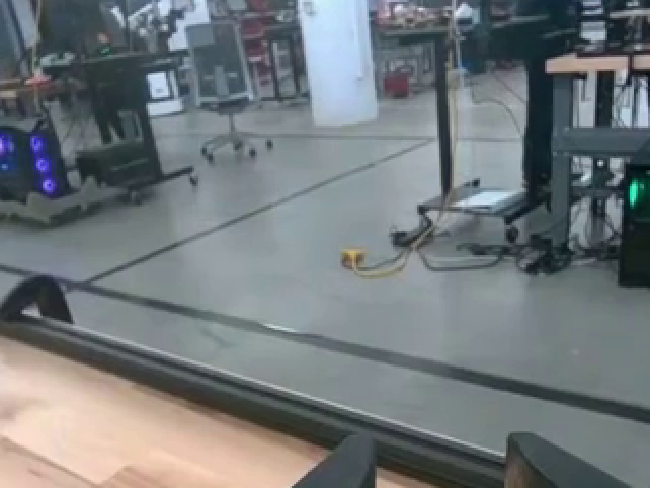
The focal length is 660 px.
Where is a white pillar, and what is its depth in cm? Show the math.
Pixel: (327, 63)
Endpoints: (305, 52), (369, 46)
Apparent size = √((369 − 305)² + (52 − 46)²) = 64 px
True size ≈ 54.1 cm
Depth = focal length × true size ÷ apparent size = 660 × 54.1 ÷ 64 = 557.9 cm
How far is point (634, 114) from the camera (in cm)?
277.7
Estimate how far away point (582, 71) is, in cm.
269.8
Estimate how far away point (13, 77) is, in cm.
446.3
